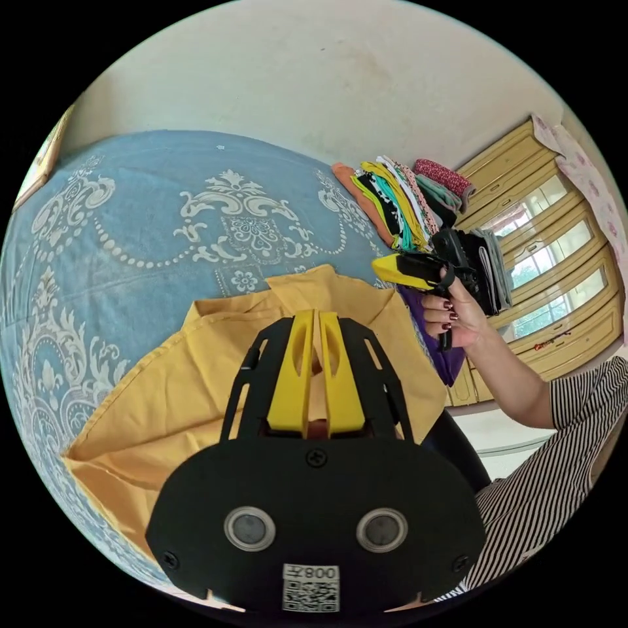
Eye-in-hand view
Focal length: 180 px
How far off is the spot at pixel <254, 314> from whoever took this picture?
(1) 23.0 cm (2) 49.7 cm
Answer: 1
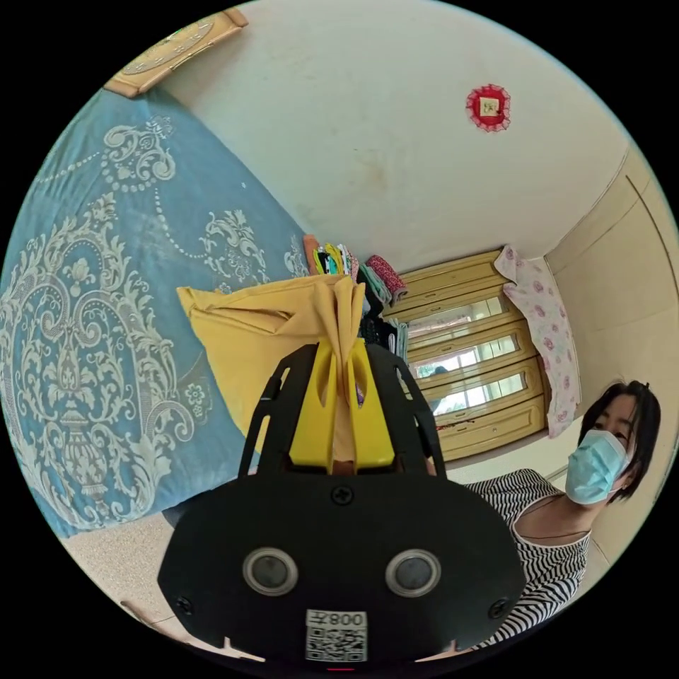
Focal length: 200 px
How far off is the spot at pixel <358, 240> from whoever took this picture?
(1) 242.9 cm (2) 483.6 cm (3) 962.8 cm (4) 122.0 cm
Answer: 4
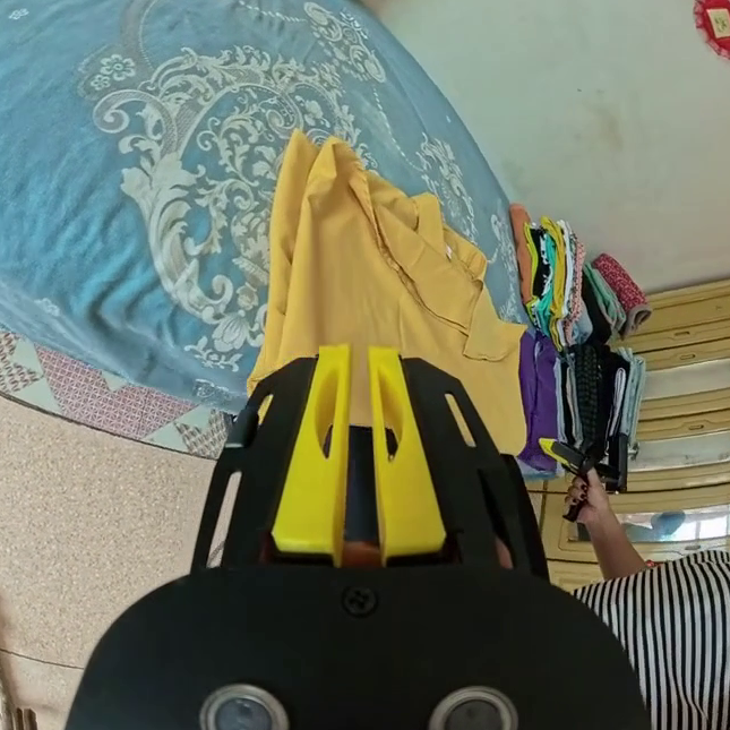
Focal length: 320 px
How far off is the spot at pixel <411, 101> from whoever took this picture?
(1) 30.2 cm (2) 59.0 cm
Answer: 2
